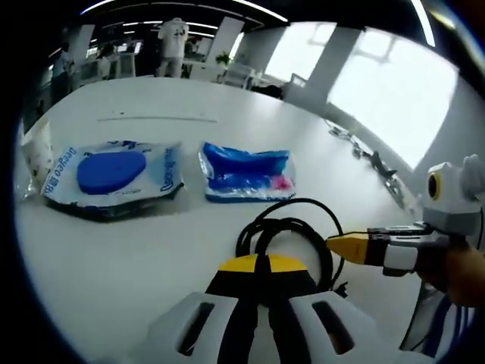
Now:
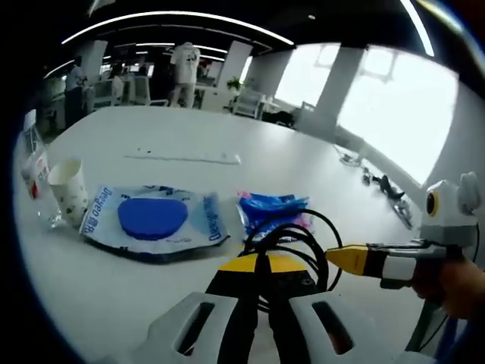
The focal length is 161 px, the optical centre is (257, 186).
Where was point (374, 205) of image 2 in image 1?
[365, 180]
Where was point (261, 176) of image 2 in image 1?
[239, 133]
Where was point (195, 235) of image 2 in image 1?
[147, 186]
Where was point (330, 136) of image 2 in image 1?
[320, 110]
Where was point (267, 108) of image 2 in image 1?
[256, 83]
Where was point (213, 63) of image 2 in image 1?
[203, 39]
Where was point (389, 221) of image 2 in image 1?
[381, 198]
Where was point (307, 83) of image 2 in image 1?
[299, 59]
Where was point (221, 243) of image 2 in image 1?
[173, 194]
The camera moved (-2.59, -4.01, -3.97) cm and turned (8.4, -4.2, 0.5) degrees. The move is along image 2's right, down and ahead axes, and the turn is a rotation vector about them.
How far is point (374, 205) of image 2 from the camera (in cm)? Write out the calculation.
In image 1: (365, 180)
Lens distortion: too large to triangulate
Depth ≈ 49.5 cm
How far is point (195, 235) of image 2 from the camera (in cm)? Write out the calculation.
In image 1: (147, 186)
Lens distortion: too large to triangulate
Depth ≈ 18.6 cm
